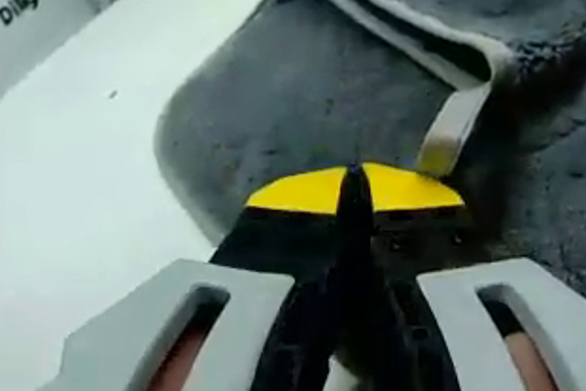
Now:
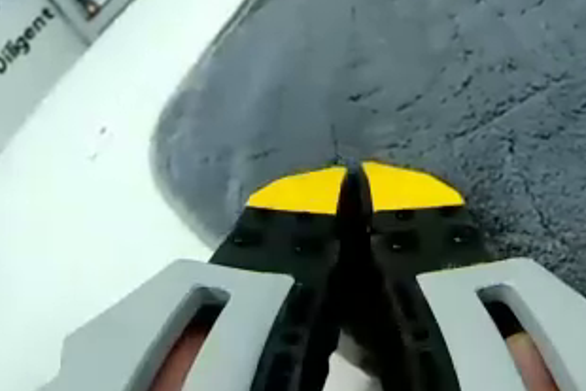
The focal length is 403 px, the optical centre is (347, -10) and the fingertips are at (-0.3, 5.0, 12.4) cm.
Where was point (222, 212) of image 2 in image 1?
[226, 201]
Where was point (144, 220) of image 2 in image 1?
[141, 197]
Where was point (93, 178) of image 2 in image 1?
[93, 143]
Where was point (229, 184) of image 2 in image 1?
[237, 174]
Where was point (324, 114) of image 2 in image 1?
[340, 113]
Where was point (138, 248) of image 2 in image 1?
[130, 224]
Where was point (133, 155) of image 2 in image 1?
[138, 128]
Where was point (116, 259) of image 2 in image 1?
[106, 233]
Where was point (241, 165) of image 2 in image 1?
[253, 154]
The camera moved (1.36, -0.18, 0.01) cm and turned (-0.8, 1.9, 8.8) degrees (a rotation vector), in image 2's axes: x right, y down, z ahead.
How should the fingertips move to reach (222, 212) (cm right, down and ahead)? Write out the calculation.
In image 1: (226, 201)
Lens distortion: too large to triangulate
Depth by eye ~ 13.9 cm
Right of the camera ~ -5.0 cm
Down from the camera ~ 9.0 cm
From the fingertips = (right, down, depth) - fingertips = (-5.0, 9.0, 13.9) - (-0.3, 5.0, 12.4) = (-4.7, 4.0, 1.5) cm
If I closed now, would that point be between the fingertips? no
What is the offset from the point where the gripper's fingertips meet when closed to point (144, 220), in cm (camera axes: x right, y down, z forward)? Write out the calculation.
In image 1: (141, 197)
Lens distortion: too large to triangulate
Depth by eye ~ 17.9 cm
Right of the camera ~ -11.4 cm
Down from the camera ~ 13.0 cm
From the fingertips = (right, down, depth) - fingertips = (-11.4, 13.0, 17.9) - (-0.3, 5.0, 12.4) = (-11.1, 8.0, 5.5) cm
If I closed now, would that point be between the fingertips? no
